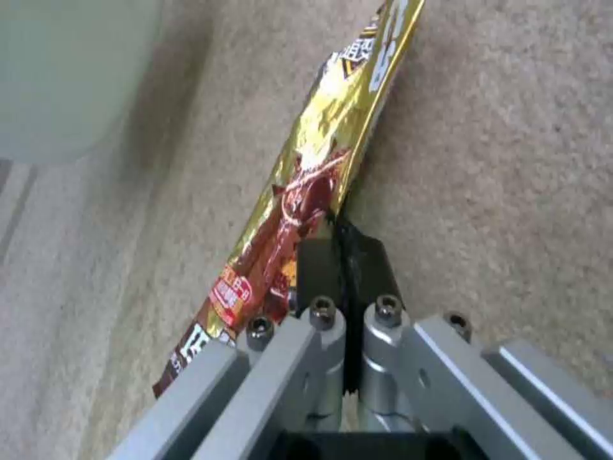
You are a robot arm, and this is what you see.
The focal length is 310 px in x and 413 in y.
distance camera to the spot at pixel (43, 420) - 28.0 cm
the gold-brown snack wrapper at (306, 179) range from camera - 15.7 cm
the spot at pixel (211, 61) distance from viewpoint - 27.3 cm
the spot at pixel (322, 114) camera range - 16.0 cm
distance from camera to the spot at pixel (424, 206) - 14.3 cm
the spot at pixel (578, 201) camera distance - 11.3 cm
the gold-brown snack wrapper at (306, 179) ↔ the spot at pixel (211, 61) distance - 17.0 cm
